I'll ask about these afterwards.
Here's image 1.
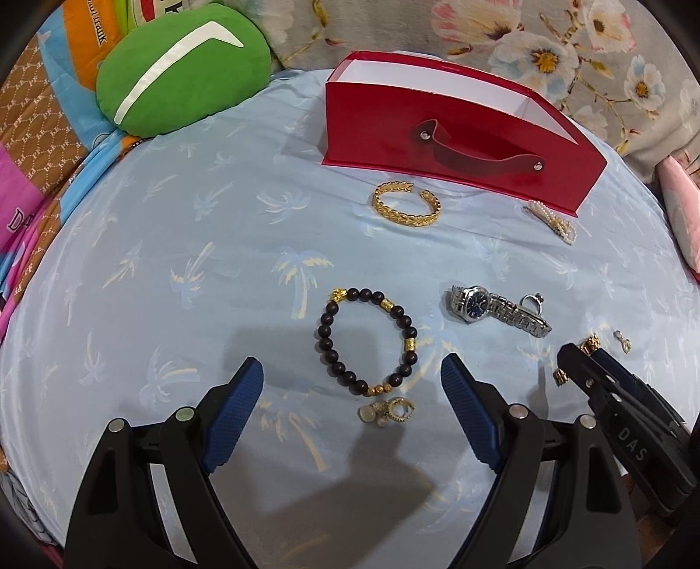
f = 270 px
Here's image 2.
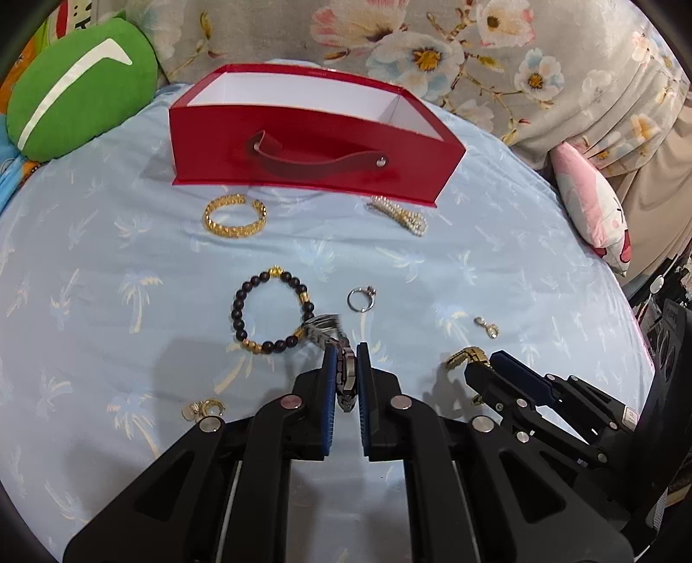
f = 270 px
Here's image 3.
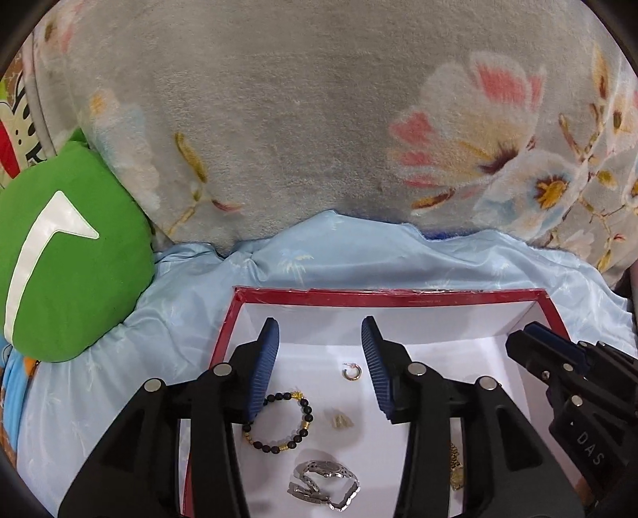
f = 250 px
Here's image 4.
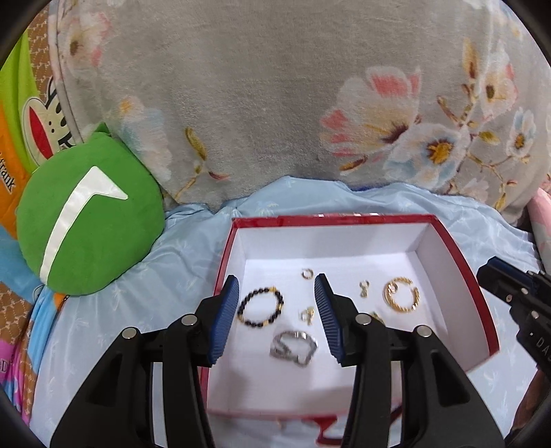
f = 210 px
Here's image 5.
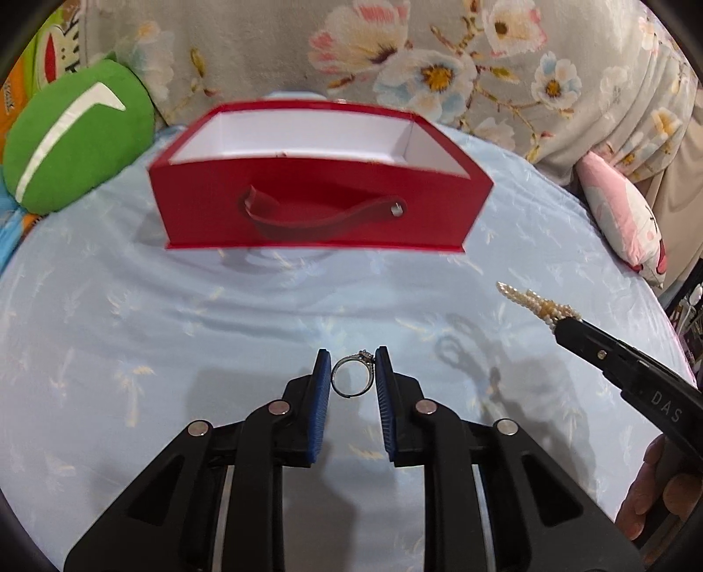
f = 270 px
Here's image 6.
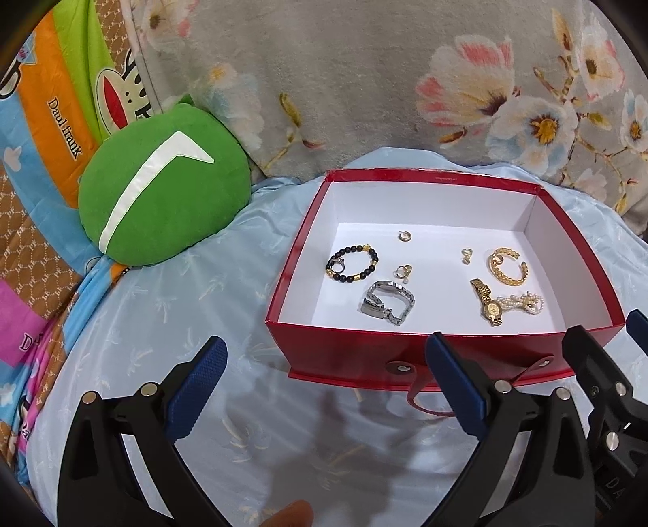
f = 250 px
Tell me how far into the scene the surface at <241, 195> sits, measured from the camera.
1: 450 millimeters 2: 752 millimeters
1
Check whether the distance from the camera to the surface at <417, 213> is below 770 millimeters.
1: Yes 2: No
1
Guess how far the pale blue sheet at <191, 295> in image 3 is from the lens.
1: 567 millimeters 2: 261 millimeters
2
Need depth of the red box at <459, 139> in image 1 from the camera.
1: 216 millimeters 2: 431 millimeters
1
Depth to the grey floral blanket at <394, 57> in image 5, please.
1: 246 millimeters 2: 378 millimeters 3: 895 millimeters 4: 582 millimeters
2
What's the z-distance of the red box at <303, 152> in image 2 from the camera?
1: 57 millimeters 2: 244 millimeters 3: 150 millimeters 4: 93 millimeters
2
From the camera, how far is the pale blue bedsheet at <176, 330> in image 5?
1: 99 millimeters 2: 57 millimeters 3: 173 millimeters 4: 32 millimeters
3
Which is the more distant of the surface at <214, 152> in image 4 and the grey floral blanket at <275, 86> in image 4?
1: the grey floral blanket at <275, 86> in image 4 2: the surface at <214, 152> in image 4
2
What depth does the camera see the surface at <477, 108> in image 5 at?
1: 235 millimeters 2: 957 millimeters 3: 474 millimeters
3
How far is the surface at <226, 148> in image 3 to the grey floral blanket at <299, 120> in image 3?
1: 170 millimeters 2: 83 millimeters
2
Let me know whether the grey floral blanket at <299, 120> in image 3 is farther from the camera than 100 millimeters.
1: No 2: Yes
2
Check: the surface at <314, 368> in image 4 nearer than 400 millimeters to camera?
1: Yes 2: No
1
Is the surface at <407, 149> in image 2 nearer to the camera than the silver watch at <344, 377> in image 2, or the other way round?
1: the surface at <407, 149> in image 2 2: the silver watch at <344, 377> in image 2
2
